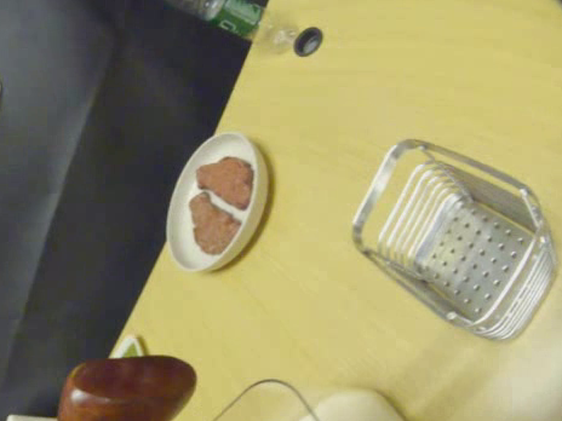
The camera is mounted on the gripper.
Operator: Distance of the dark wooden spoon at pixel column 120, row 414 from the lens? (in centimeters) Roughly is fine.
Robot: 6 cm.
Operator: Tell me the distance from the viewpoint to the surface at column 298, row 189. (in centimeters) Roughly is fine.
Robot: 43 cm.
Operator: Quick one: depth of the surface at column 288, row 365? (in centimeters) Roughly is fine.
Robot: 35 cm.
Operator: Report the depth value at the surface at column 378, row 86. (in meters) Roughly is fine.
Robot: 0.37 m.
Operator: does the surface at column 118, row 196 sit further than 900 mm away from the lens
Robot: Nope.
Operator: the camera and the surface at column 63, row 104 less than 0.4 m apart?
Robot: Nope.
